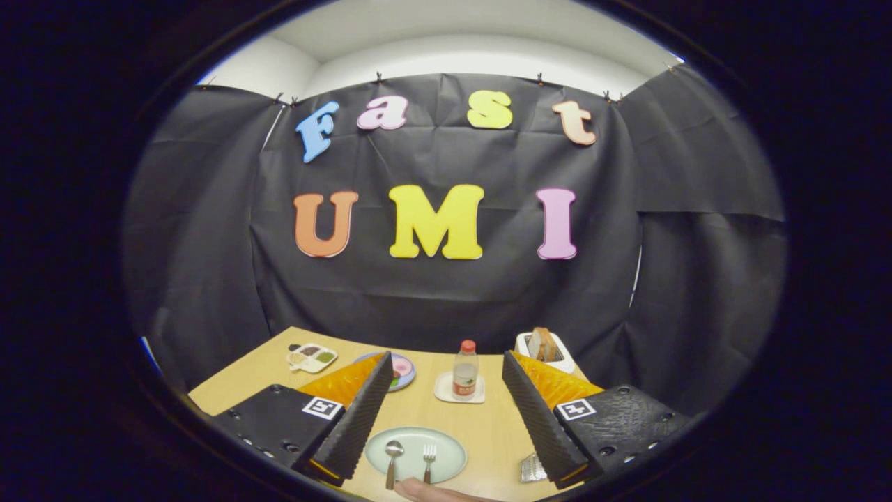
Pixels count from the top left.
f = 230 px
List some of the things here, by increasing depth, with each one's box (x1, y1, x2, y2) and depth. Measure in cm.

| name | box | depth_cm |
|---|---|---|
| white divided tray | [515, 332, 576, 374] | 39.7 |
| bottle with red cap | [452, 340, 479, 400] | 44.5 |
| brown bread slice | [528, 327, 558, 362] | 46.8 |
| white divided tray | [286, 343, 337, 373] | 54.7 |
| yellow letter M | [389, 185, 484, 259] | 80.6 |
| orange letter U | [293, 191, 358, 257] | 80.7 |

